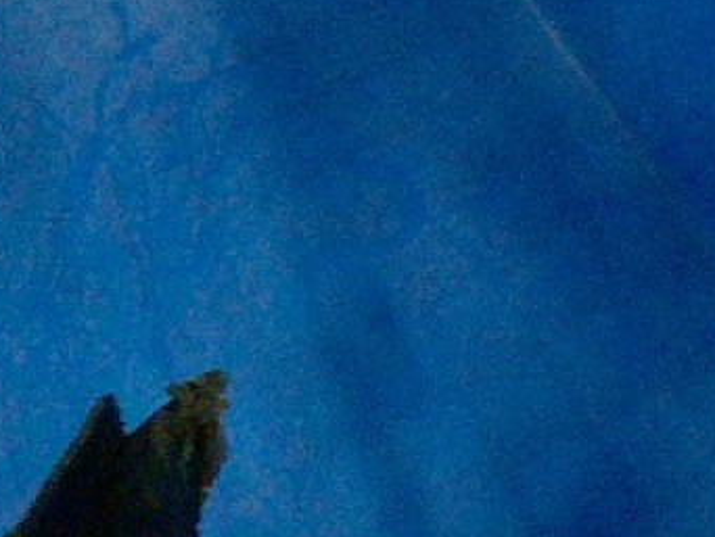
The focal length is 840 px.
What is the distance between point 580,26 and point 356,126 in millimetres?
71

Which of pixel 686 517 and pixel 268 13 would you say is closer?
pixel 686 517

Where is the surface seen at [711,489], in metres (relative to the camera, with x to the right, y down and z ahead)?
(0.084, 0.053, 0.192)

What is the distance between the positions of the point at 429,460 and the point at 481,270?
0.052 meters

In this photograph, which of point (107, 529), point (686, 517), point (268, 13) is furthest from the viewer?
point (268, 13)

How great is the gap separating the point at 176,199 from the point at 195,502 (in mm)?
161

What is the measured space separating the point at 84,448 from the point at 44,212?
0.184 meters

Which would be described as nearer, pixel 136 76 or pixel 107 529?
pixel 107 529

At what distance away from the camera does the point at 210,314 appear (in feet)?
0.768

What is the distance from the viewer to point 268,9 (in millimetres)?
267

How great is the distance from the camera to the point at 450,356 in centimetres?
21.8

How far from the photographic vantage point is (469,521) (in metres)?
0.202

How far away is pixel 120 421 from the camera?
0.093 m

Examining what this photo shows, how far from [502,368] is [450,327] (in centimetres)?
1.8

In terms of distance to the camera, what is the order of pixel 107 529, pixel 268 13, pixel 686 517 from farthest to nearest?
pixel 268 13
pixel 686 517
pixel 107 529

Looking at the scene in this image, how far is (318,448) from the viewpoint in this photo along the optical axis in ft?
0.707

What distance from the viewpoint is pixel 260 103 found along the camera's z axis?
256 millimetres

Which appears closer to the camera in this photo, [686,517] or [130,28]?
[686,517]

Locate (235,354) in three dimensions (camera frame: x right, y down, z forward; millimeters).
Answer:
(-32, 23, 229)

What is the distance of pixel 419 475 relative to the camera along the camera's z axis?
20.8 centimetres

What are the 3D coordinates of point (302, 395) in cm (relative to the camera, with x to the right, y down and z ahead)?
(-1.4, 3.3, 22.1)

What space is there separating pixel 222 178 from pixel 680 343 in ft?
0.449

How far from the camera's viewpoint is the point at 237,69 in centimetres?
26.1
